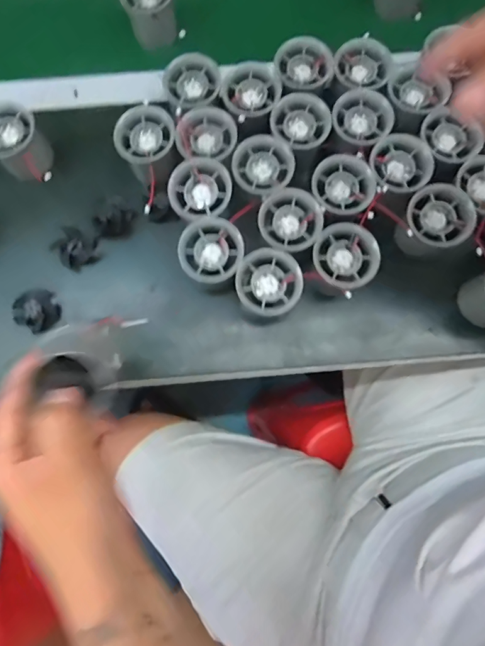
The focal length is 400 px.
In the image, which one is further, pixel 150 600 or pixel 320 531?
pixel 320 531

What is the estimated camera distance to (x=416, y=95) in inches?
14.64

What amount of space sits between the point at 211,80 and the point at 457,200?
0.258m

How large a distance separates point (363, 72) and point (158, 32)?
0.720 ft

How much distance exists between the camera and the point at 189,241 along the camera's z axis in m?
0.357

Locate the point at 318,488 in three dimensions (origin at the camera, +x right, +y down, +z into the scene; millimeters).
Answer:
(97, 209, 535)

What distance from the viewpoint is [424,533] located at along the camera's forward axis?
36.8cm

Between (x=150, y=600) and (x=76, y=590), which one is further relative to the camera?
(x=150, y=600)

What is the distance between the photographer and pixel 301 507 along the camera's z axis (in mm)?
518

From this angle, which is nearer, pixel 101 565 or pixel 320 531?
pixel 101 565

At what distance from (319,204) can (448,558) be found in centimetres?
29.6

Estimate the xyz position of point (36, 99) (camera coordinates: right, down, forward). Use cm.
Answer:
(-22.8, -24.8, 42.2)

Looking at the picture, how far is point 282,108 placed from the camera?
0.372m

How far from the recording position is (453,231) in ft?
1.180

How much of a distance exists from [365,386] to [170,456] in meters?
0.273

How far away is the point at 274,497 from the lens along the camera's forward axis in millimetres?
520

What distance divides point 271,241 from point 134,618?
11.25 inches

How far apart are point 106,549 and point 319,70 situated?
0.445 meters

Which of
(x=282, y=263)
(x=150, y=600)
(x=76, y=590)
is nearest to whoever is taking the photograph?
(x=76, y=590)

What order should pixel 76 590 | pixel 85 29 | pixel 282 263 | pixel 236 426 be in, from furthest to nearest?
pixel 236 426, pixel 85 29, pixel 282 263, pixel 76 590

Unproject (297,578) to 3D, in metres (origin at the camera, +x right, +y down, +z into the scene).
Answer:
(0.061, 0.285, 0.476)

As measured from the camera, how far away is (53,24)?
0.604 m

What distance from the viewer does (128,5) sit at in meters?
0.395
